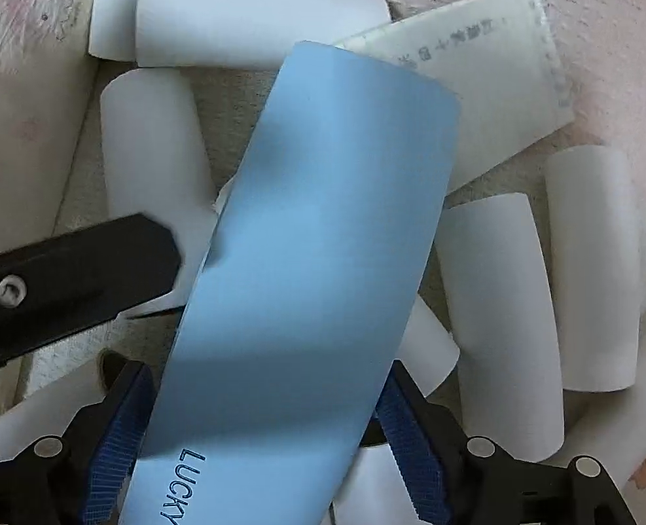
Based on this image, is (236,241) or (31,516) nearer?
(31,516)

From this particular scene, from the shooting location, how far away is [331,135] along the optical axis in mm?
108

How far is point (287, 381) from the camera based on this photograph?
104mm

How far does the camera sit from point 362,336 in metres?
0.107

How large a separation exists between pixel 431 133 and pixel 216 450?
10.9 cm

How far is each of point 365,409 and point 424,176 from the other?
6.7 cm

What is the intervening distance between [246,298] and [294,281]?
1.3cm

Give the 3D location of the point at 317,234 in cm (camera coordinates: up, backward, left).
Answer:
(0.8, -10.7, 0.1)

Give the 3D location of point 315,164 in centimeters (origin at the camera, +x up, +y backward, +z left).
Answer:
(2.6, -10.7, 0.2)

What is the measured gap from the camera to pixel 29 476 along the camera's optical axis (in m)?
0.056

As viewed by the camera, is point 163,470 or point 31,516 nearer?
point 31,516

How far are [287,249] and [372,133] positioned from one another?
1.59 inches

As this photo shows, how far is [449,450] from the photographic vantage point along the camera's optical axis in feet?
0.265

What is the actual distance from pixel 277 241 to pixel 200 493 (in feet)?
0.248

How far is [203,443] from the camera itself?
0.100 meters

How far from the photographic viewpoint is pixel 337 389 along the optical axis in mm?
105

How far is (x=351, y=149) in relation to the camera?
0.108 metres

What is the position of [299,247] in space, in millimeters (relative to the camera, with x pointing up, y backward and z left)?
(4, -106, 6)

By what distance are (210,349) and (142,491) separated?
0.166 ft

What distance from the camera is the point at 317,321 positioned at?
0.348ft
